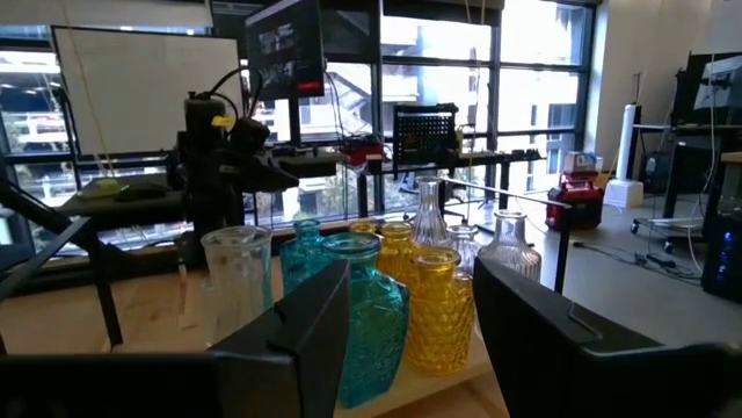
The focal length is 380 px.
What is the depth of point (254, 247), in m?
0.251
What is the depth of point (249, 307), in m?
0.268
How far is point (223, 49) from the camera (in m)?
2.665
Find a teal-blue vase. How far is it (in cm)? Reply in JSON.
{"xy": [379, 296], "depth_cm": 27.0}
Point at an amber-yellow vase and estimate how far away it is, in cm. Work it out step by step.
Position in the image: (442, 294)
Endpoints: (437, 375), (444, 248)
Size in the image = sqrt((444 - 437)^2 + (375 - 248)^2) = 127 px
Physical size ≈ 10.9 cm
Distance = focal length * physical size / size in the image = 380 * 10.9 / 127 = 32.6 cm
